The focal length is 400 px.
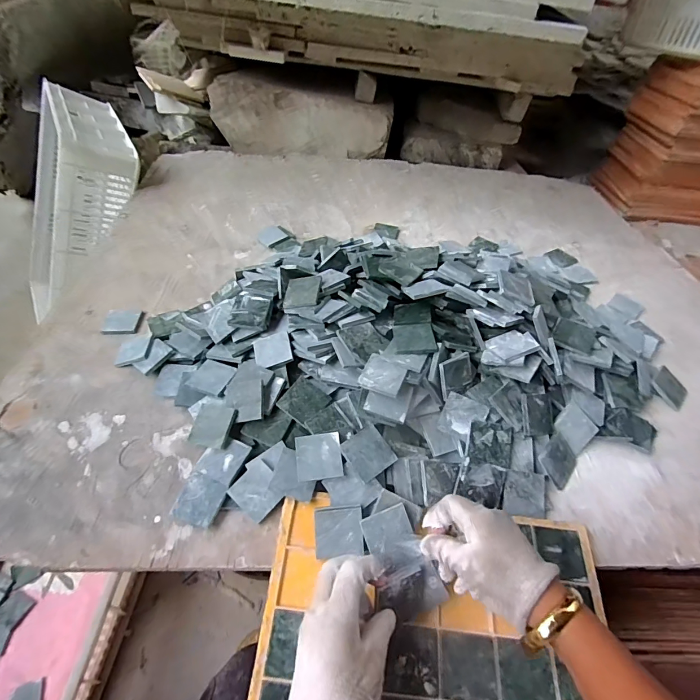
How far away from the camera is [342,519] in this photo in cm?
41.1

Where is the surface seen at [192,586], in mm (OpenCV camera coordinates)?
(-319, 480, 808)

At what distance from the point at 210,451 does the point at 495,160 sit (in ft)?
3.290

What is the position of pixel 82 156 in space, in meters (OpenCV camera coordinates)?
(-0.497, -0.360, 0.740)

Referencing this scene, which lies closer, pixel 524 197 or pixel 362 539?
pixel 362 539

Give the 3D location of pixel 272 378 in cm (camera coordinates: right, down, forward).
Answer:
(-9.7, 3.6, 49.8)

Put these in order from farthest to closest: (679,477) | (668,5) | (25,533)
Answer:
(668,5) → (679,477) → (25,533)

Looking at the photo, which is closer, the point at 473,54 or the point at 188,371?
the point at 188,371

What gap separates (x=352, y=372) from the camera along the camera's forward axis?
0.507 metres

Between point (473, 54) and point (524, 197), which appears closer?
point (473, 54)

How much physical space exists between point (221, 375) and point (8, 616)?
25.99 inches

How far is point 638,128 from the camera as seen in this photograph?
0.942 meters

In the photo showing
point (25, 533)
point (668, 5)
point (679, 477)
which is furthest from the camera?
point (668, 5)

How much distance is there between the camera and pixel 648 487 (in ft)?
1.564

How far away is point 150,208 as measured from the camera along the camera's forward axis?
2.631 ft

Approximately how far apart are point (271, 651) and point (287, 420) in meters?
0.225

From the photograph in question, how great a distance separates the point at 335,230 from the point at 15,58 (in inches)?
33.02

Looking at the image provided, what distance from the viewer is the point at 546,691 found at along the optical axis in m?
0.352

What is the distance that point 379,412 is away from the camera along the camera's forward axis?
46.0cm

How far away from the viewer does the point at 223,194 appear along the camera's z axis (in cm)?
85.2

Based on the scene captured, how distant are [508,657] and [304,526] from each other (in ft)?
0.734

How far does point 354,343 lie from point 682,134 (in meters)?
0.859

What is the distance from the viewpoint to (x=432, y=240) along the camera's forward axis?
2.671 ft
